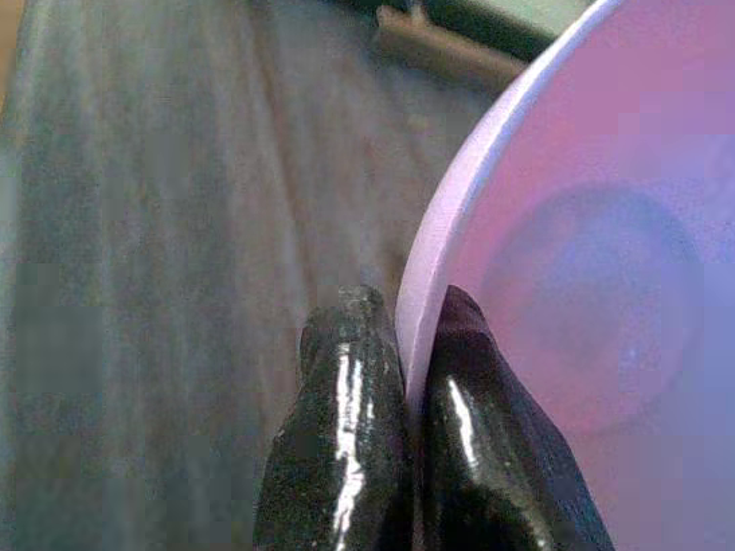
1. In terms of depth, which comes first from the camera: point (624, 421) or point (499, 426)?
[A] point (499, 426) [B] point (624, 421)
A
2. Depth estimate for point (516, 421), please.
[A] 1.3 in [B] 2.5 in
B
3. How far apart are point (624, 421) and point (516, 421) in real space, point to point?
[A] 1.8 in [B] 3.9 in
B
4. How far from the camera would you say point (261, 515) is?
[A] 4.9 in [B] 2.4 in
B
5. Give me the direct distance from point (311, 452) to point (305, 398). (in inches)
0.3 in
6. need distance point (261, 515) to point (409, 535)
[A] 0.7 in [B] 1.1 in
A
